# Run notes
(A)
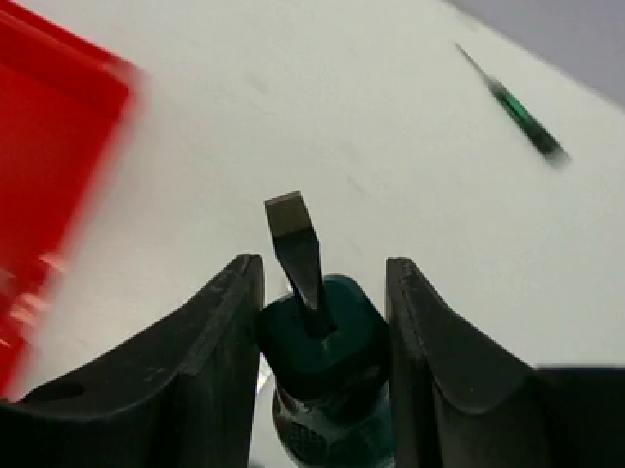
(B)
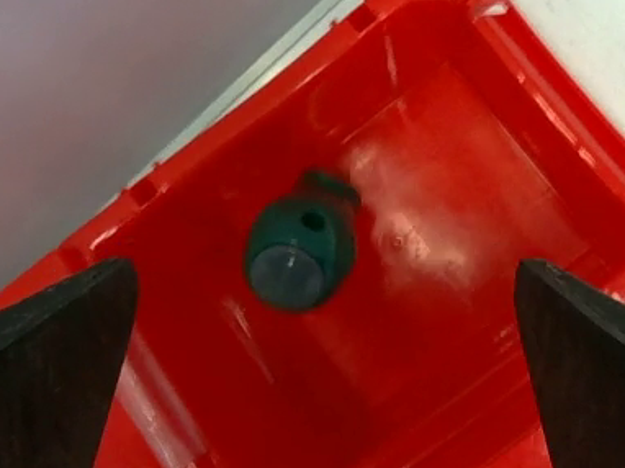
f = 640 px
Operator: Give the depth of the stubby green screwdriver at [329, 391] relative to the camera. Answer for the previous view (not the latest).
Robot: 12.8 centimeters.
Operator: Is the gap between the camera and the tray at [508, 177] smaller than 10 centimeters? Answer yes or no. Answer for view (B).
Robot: No.
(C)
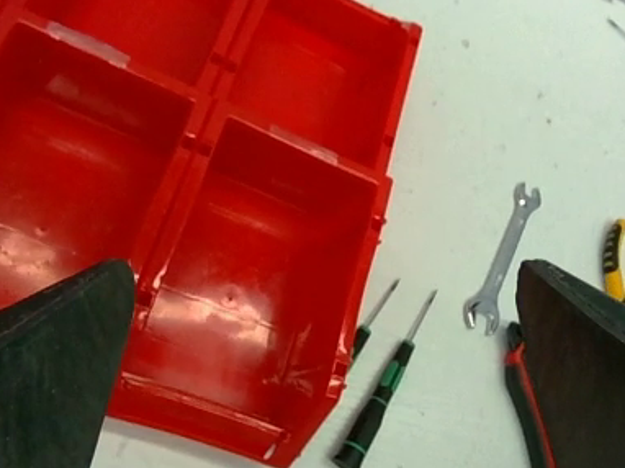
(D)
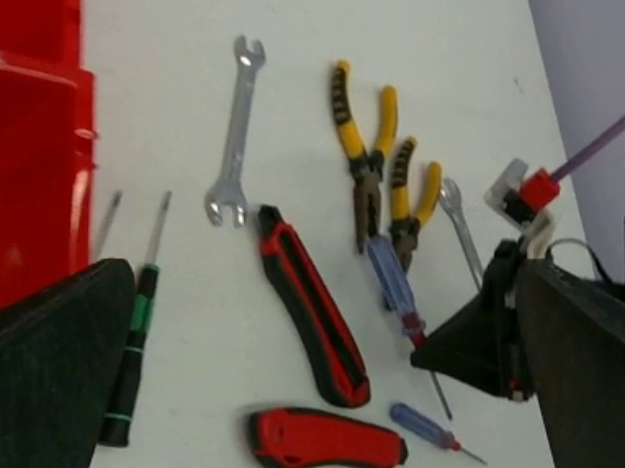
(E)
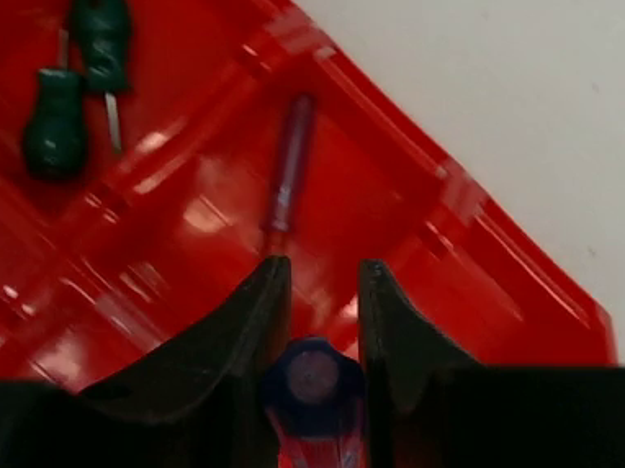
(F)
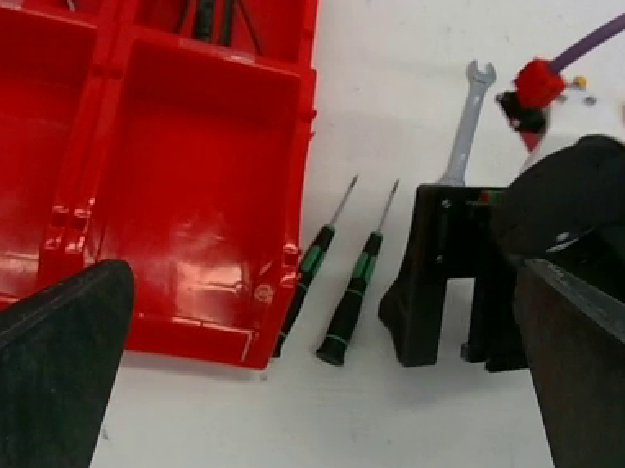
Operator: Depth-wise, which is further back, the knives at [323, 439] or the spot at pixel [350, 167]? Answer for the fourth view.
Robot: The spot at pixel [350, 167].
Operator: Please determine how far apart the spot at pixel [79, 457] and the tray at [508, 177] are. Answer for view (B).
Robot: 18.8 centimeters.
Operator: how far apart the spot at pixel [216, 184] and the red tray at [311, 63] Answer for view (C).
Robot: 14.0 centimeters.
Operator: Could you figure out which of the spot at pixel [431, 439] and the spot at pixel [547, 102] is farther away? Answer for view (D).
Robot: The spot at pixel [547, 102].
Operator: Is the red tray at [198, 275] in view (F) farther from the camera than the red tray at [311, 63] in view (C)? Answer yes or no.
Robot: No.
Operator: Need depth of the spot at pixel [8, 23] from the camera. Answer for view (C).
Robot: 33.3 centimeters.
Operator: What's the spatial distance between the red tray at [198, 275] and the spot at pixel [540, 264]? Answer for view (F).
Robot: 30.1 centimeters.
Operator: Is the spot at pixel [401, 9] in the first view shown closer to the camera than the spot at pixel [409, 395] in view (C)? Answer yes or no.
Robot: No.
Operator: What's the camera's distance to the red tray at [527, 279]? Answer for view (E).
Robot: 35.3 centimeters.
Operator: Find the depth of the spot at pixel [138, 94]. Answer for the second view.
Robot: 25.4 centimeters.
